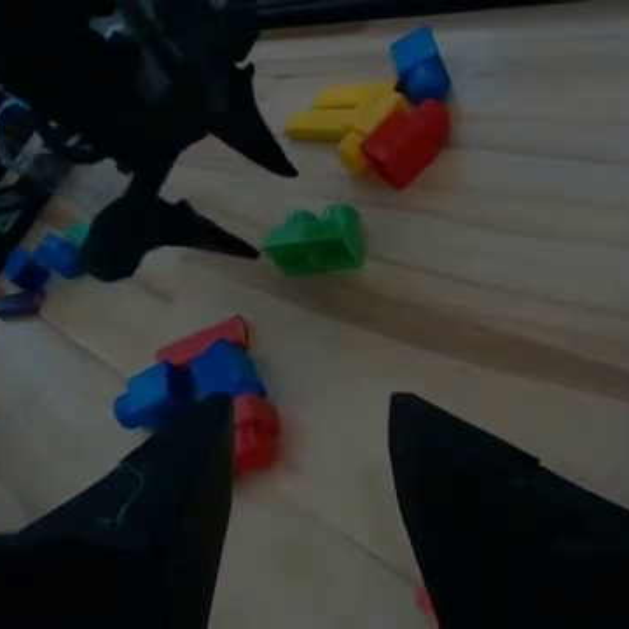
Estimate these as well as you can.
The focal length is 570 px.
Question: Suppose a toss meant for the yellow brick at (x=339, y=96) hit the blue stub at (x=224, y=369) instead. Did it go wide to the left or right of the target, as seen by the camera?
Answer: Left.

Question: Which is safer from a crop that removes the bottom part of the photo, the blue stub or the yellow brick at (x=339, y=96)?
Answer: The yellow brick.

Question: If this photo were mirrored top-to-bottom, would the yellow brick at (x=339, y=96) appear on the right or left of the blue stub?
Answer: Right.

